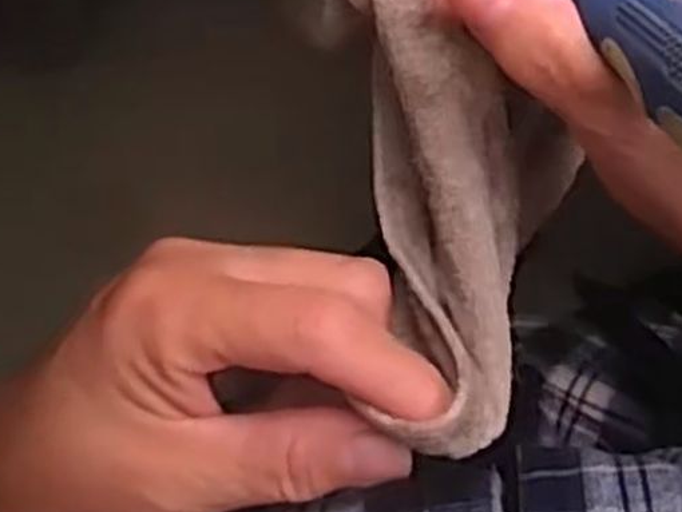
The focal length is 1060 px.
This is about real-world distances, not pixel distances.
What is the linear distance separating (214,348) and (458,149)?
80 mm

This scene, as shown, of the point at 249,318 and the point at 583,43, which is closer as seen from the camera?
the point at 583,43

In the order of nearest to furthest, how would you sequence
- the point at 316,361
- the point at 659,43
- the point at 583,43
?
the point at 659,43 → the point at 583,43 → the point at 316,361

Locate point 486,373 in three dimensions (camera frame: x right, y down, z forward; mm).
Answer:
(37, 30, 276)

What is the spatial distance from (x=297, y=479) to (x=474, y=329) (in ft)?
0.186

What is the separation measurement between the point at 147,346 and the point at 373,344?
0.178 feet

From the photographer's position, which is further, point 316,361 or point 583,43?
point 316,361

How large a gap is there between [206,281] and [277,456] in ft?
0.153

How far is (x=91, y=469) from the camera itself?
0.279 metres

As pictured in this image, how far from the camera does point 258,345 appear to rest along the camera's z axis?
26.2 cm

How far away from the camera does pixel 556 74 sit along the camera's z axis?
0.784ft

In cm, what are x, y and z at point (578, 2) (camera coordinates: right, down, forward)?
(5.5, -5.9, 23.9)

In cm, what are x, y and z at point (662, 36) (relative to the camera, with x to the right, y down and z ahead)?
(6.6, -4.5, 21.1)

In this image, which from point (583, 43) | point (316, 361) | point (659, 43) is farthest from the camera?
point (316, 361)

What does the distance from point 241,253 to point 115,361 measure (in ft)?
0.135

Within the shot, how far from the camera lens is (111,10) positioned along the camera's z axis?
1.352m

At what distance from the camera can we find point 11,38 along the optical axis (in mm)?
1239

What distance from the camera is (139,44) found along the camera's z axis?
4.630 ft

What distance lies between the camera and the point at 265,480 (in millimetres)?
278

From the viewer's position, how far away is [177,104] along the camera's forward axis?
4.939 feet

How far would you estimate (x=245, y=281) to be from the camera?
0.277 meters

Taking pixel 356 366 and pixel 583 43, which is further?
pixel 356 366
